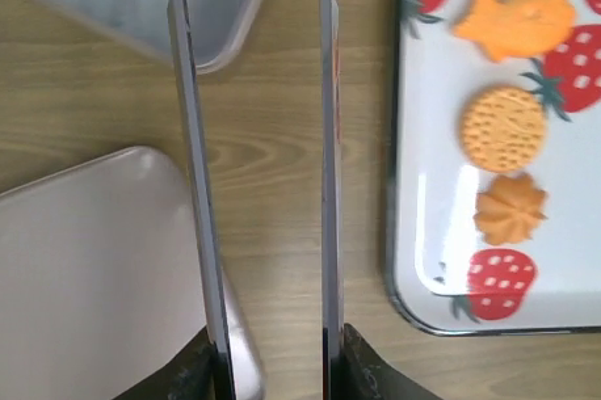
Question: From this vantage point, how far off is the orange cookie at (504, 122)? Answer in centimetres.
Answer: Approximately 29 centimetres.

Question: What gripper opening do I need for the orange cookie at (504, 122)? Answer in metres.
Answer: Probably around 0.05 metres.

